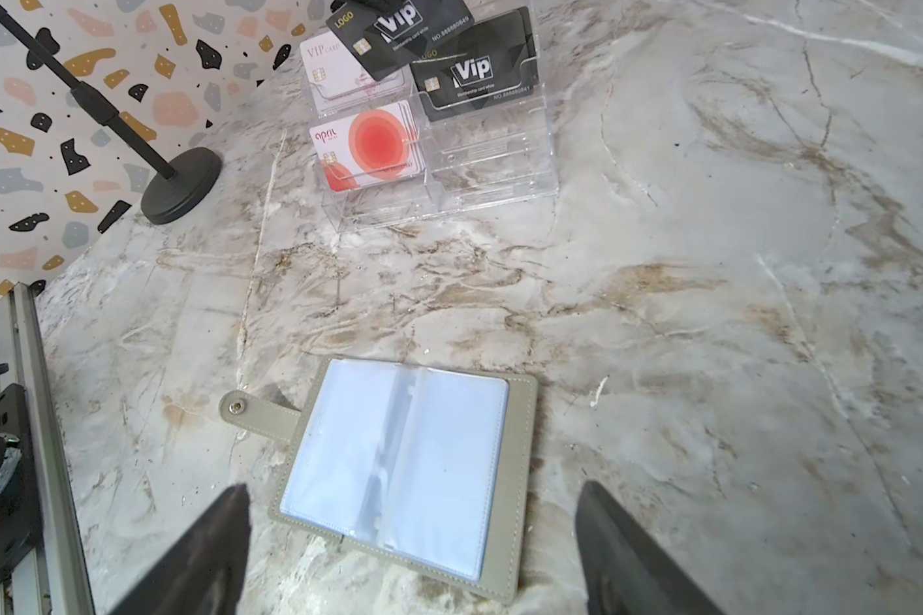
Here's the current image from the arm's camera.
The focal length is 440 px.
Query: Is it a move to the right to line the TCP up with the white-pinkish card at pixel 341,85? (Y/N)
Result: N
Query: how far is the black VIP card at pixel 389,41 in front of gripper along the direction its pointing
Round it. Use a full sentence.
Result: The gripper's remaining advance to be level with the black VIP card at pixel 389,41 is 25 cm.
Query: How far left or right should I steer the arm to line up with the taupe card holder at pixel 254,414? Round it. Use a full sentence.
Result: The TCP must translate sideways to align with the taupe card holder at pixel 254,414, by 12 cm to the left.
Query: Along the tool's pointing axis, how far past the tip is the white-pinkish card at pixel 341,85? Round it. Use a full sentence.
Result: Along the tool axis, the white-pinkish card at pixel 341,85 sits beyond the tool tip by 34 cm.
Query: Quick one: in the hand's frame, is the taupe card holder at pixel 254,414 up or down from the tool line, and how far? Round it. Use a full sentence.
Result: The TCP, moving up or down in the tool frame to center on the taupe card holder at pixel 254,414, needs to go 16 cm down.
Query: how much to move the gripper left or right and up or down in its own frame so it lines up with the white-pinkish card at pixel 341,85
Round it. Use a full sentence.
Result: To center the white-pinkish card at pixel 341,85 on the tool axis, the gripper moves 6 cm to the left and 4 cm up.
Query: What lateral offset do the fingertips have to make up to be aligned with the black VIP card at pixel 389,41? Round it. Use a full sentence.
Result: The horizontal offset in the image from the tool tip to the black VIP card at pixel 389,41 is 2 cm to the left.
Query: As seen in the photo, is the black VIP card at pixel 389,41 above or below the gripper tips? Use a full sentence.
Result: The black VIP card at pixel 389,41 appears above the gripper tips in the photo.
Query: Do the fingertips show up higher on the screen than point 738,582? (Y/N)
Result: Y.
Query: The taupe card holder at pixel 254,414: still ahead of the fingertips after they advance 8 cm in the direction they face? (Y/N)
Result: Y
